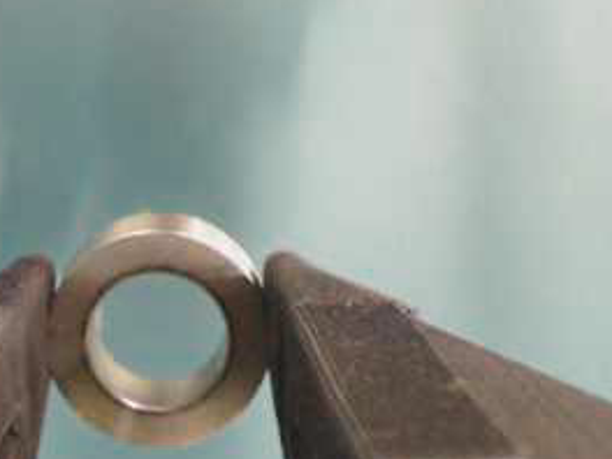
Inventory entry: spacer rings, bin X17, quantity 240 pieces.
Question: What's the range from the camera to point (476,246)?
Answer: 24.6 centimeters

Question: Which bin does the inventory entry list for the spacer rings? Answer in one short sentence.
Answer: The spacer rings are listed in bin X17.

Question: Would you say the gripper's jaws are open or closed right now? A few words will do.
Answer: Partly open, around an object

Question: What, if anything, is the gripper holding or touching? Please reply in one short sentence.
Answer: It is holding a shiny metal ring between its two jaws.

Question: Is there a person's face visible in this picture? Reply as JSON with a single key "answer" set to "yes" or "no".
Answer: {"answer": "no"}

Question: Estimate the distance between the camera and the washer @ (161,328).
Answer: 22.9 centimeters

